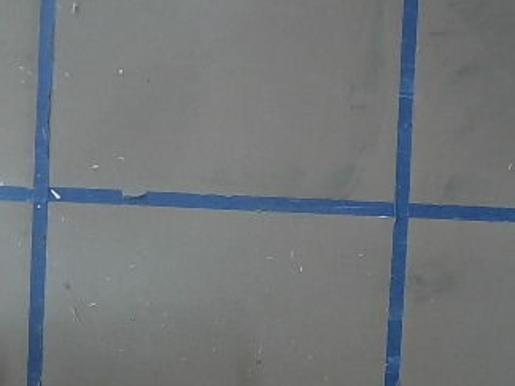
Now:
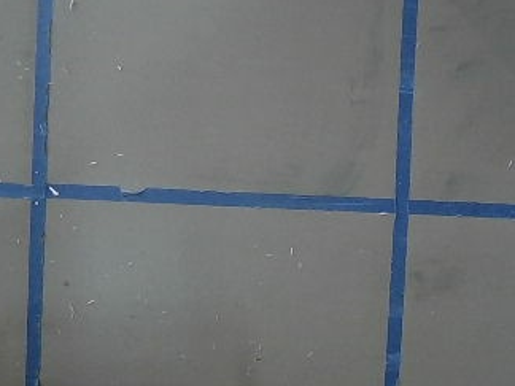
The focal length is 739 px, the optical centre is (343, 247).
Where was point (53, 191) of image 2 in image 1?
[55, 194]
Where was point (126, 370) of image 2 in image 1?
[127, 373]
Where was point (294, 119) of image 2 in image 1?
[295, 123]
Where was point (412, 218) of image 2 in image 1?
[411, 221]
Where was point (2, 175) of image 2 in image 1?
[4, 178]
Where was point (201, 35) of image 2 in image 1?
[202, 40]
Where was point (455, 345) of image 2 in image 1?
[454, 348]
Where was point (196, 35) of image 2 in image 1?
[197, 40]
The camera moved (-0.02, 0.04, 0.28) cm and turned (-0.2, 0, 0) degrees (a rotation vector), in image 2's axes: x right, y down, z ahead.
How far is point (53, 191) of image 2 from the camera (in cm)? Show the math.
In image 1: (55, 194)
Lens distortion: small
With the camera's turn undone = (55, 194) rotated by (0.2, 0, 0) degrees = (55, 191)
Disparity in x = 55 - 53 = 2 px, too small to triangulate
Estimated depth ≈ 50.0 cm
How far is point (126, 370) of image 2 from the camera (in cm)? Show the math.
In image 1: (127, 373)
Lens distortion: small
With the camera's turn undone = (127, 373) rotated by (0.2, 0, 0) degrees = (127, 370)
Disparity in x = 127 - 126 = 1 px, too small to triangulate
Estimated depth ≈ 50.7 cm
